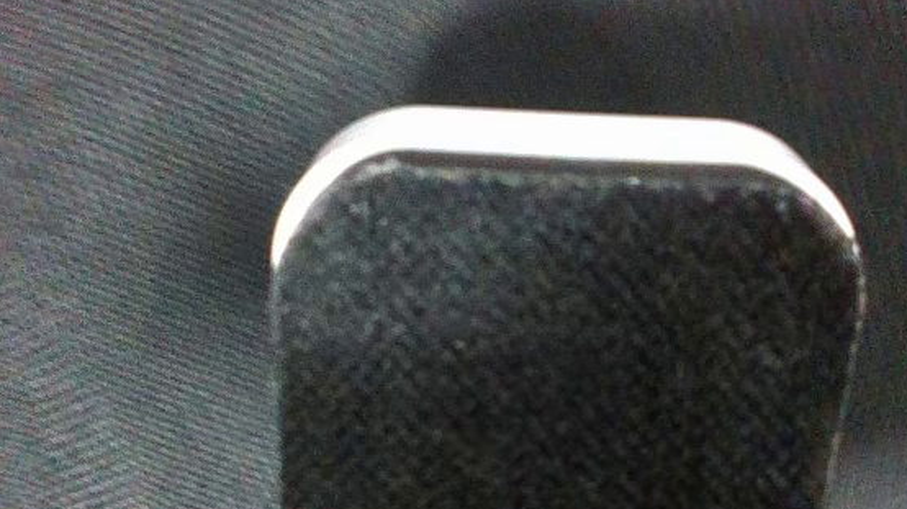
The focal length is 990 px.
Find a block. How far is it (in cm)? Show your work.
Pixel: (560, 383)
Opposite edges: (279, 424), (837, 424)
Apparent size = 837 − 279 = 558 px
Physical size ≈ 5.3 cm
Depth = focal length × physical size / apparent size = 990 × 5.3 / 558 = 9.4 cm
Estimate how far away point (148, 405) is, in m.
0.16
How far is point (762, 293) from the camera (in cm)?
9.1
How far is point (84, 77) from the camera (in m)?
0.15
